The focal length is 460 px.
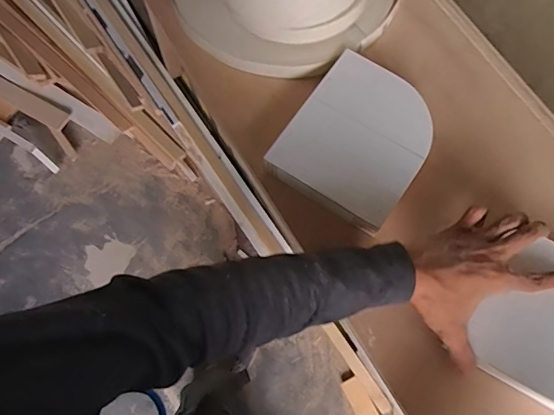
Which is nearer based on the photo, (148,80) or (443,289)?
(443,289)

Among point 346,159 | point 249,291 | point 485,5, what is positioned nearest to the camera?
point 249,291

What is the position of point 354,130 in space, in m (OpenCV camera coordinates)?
(0.087, -0.086, 0.535)

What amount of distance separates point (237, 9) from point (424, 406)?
0.49 m

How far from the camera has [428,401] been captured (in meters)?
0.46

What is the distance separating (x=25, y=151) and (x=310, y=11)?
4.432ft

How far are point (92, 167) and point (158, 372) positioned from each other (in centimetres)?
133.9

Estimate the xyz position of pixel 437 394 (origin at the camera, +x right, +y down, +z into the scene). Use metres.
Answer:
(0.161, 0.190, 0.456)

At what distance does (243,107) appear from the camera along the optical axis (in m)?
0.60

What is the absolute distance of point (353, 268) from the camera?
0.40 metres

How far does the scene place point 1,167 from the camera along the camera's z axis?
1.56 m

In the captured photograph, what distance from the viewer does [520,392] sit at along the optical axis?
0.45 m

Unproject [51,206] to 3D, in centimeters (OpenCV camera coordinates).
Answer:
(-73.3, 0.0, 150.5)

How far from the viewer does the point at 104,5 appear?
158.3 centimetres

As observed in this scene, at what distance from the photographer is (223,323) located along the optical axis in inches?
14.56

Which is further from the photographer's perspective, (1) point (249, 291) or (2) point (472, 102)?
(2) point (472, 102)

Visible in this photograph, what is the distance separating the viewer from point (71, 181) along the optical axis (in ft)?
5.03

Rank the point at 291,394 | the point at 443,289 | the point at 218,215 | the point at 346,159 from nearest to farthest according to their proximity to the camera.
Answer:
the point at 443,289
the point at 346,159
the point at 291,394
the point at 218,215

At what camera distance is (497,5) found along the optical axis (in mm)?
842

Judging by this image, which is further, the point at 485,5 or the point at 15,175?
the point at 15,175

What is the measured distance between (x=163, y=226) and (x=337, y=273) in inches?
48.33

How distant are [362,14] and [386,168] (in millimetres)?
206

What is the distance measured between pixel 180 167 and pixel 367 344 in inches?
46.35
